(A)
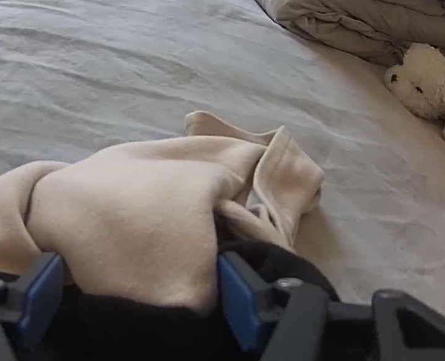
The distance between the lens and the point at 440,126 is 719 mm.
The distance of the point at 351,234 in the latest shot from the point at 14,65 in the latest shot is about 319 mm.
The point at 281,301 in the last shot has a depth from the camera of 105 mm.
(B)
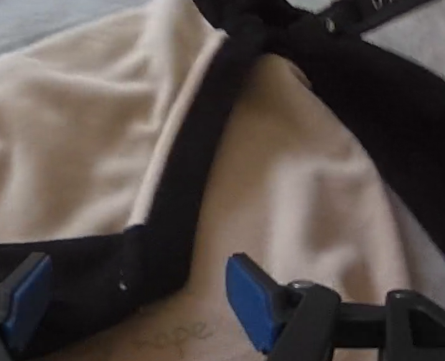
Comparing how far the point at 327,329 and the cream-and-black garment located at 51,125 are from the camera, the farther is the cream-and-black garment located at 51,125.
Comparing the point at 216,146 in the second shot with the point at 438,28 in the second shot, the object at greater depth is the point at 438,28 in the second shot.
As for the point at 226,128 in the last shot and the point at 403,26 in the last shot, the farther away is the point at 403,26 in the last shot.
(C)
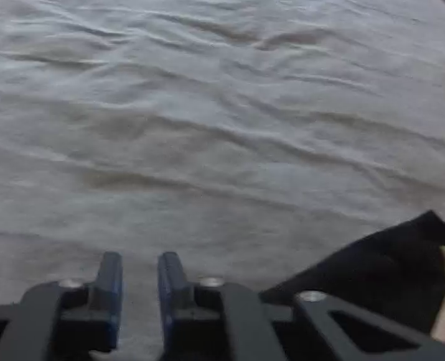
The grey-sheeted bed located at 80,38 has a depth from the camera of 375 mm.
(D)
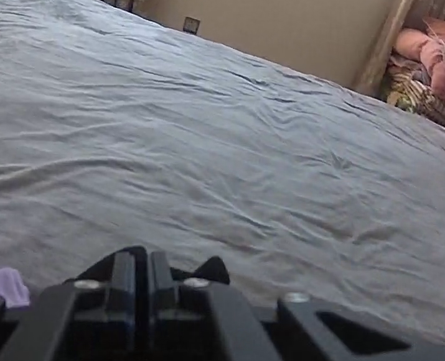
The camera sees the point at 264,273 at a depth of 515 mm.
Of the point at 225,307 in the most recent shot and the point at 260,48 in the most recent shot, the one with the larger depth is the point at 260,48 in the most recent shot.
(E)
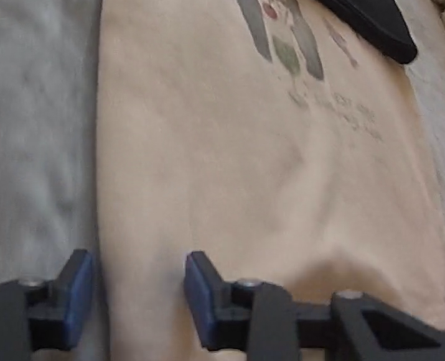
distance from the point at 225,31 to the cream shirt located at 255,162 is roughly 81 mm
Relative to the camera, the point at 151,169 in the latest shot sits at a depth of 184 mm.
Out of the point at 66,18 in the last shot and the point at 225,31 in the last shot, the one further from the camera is the point at 225,31 in the last shot.
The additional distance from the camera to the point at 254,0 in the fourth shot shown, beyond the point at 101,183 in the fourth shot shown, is 1835 mm.
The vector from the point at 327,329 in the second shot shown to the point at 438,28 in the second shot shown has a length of 351 mm.
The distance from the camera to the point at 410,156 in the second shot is 236 mm.
